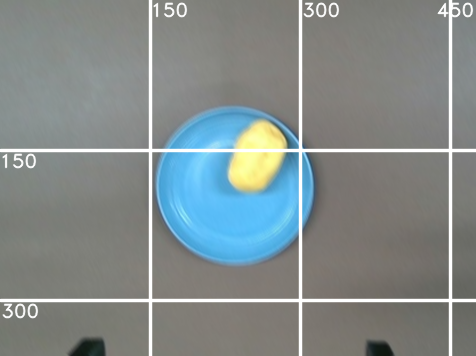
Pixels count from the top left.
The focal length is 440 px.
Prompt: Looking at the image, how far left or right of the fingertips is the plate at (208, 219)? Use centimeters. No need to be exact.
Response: 6 left

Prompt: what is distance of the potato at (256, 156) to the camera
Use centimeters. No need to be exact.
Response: 53

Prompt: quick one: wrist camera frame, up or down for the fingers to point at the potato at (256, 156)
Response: up

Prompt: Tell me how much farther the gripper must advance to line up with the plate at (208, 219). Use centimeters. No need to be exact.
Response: 42

